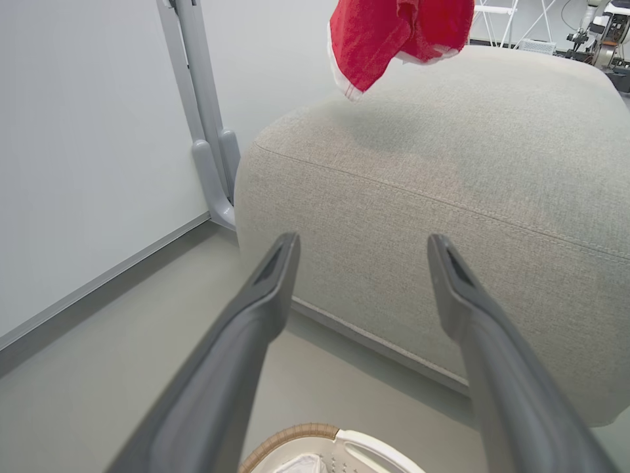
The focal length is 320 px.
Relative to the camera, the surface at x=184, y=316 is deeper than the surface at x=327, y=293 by 184 millimeters.
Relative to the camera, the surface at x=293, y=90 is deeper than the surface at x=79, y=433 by 414 millimeters.
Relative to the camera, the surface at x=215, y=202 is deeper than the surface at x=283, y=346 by 198 millimeters.
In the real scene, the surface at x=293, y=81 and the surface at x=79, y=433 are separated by 855 millimeters, point to point.
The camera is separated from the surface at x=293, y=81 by 872 millimeters.
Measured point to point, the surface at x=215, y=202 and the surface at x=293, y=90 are 374 millimeters apart.
